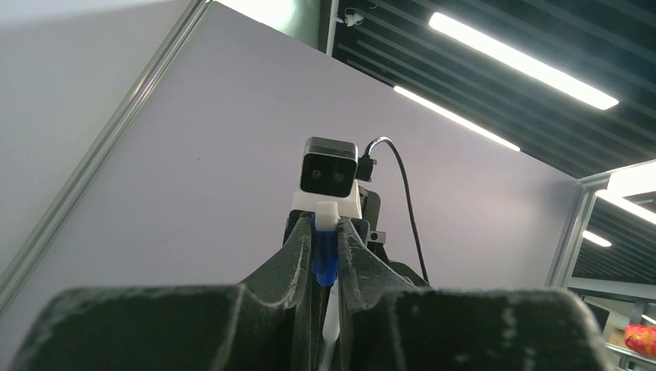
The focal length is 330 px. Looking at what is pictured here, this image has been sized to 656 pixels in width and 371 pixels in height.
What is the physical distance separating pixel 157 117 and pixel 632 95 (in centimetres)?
209.3

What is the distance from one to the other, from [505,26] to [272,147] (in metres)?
1.527

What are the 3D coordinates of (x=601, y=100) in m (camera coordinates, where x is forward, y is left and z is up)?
(1.676, -1.386, 0.441)

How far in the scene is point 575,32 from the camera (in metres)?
1.512

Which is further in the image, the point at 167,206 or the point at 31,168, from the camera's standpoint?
the point at 167,206

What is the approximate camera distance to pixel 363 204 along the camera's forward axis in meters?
0.340

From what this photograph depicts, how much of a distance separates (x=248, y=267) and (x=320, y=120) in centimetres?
37.0

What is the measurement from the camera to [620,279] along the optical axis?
4.165 metres

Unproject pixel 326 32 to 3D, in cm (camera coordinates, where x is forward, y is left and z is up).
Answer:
(212.3, 2.3, 99.6)

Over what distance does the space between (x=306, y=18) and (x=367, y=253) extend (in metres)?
1.971

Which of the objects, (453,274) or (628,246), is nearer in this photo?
(453,274)

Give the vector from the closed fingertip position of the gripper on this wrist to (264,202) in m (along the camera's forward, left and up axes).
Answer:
(0.590, 0.144, -0.015)

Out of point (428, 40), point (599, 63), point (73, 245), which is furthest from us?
point (428, 40)

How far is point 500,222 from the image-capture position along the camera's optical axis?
78.2 centimetres

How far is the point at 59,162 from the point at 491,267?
93.8cm

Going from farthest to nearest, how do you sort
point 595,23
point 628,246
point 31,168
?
point 628,246
point 595,23
point 31,168

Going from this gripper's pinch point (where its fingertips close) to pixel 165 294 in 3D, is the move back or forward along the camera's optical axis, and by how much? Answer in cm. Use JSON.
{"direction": "back", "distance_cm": 11.5}

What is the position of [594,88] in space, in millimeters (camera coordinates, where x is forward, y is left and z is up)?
(1645, -1326, 495)

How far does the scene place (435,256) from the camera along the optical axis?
2.476ft

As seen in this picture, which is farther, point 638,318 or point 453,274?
point 638,318

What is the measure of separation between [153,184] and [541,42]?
184.7 cm

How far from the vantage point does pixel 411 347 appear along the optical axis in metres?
0.033

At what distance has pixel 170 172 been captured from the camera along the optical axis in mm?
732

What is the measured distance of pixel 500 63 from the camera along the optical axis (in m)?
1.921

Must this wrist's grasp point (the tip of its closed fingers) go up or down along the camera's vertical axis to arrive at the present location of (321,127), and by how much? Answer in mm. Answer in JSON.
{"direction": "up", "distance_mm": 158}

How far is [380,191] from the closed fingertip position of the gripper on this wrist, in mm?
632

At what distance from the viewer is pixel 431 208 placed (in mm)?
775
